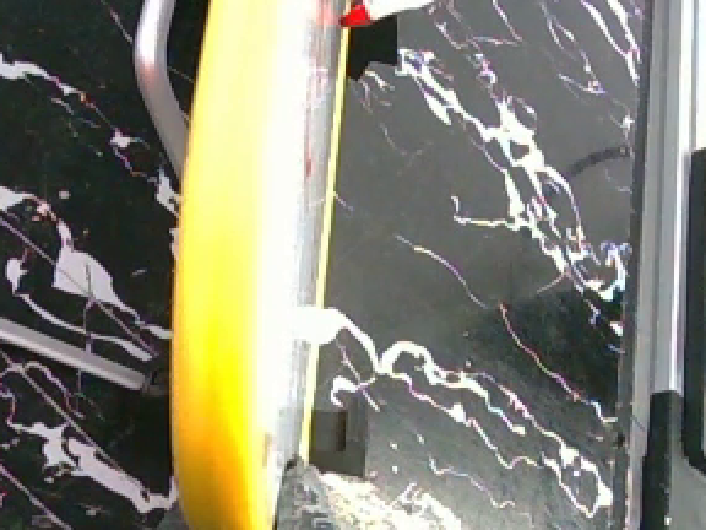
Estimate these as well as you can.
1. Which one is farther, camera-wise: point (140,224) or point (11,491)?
point (140,224)
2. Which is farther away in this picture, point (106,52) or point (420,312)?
point (420,312)
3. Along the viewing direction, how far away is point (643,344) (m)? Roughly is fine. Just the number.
0.48
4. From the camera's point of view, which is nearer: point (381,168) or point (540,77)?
point (381,168)
